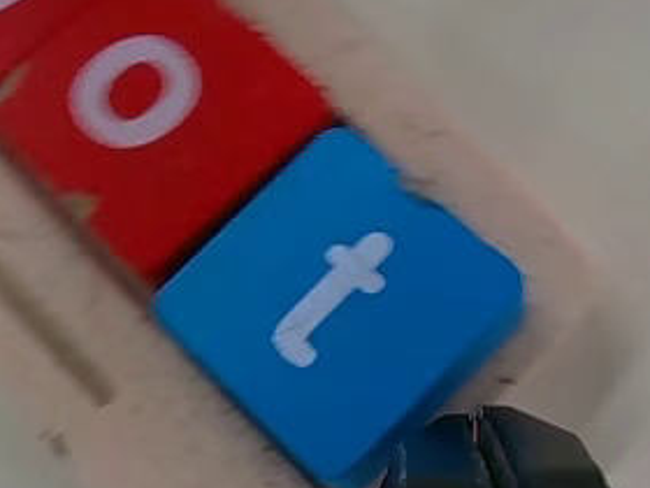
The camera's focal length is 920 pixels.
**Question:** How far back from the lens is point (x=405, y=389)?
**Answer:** 9.9 cm

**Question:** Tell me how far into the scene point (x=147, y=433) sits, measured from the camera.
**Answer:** 10.8 cm

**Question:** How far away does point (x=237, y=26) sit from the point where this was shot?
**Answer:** 12.0 cm

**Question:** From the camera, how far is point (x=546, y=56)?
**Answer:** 13.3 cm

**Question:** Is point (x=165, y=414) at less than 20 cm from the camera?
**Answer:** Yep

